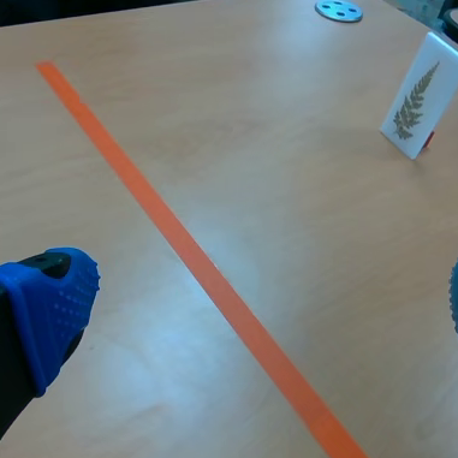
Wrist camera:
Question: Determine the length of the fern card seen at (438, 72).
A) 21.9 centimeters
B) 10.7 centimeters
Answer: B)

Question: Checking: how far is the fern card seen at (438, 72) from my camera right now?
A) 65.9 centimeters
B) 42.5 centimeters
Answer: B)

